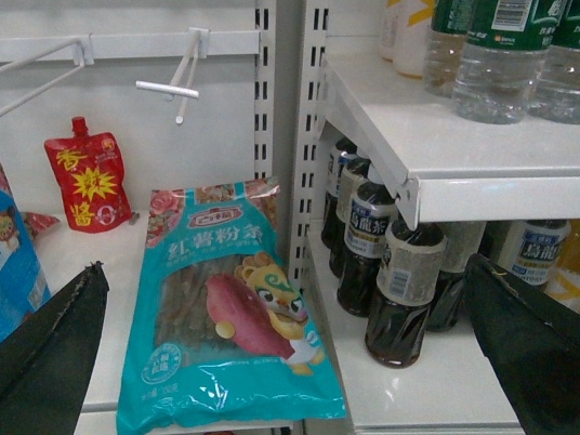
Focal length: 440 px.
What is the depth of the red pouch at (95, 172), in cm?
61.1
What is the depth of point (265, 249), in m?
0.545
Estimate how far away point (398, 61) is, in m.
0.493
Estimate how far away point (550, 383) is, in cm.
7.7
